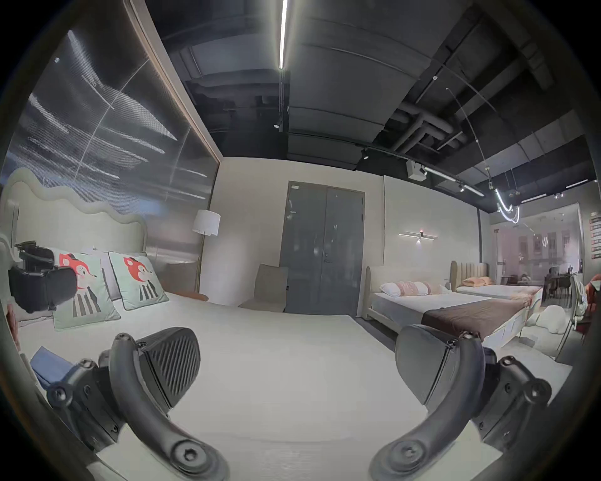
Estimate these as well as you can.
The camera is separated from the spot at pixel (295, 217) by 120 inches.
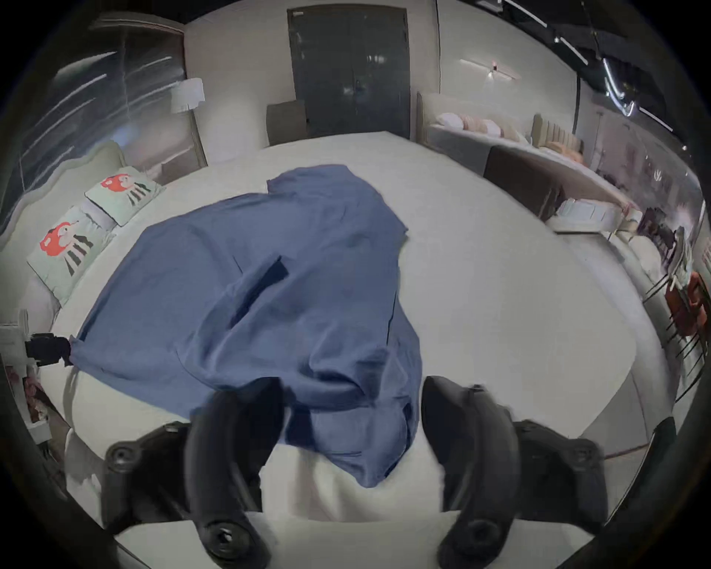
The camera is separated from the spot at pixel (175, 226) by 14 inches.
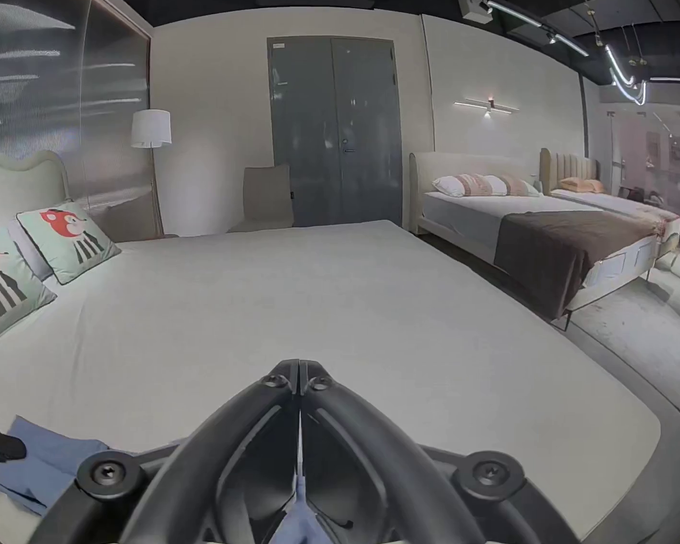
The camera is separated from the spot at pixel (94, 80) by 45 inches.
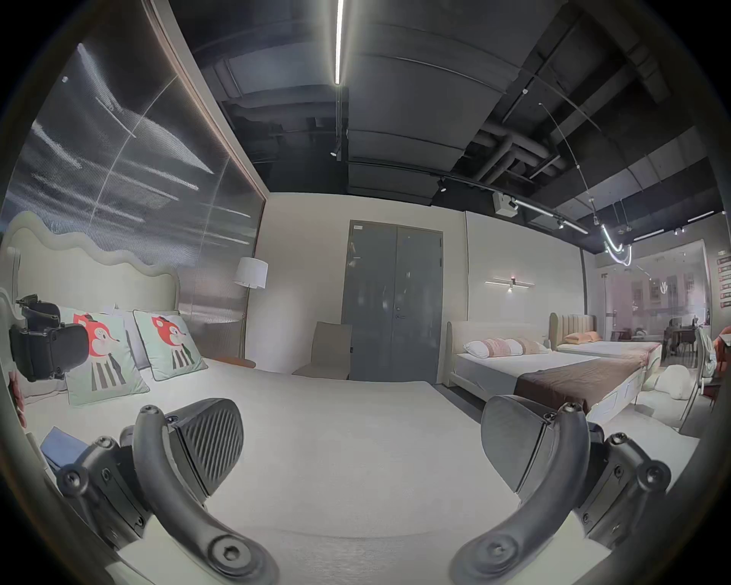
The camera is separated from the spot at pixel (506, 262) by 127 inches.
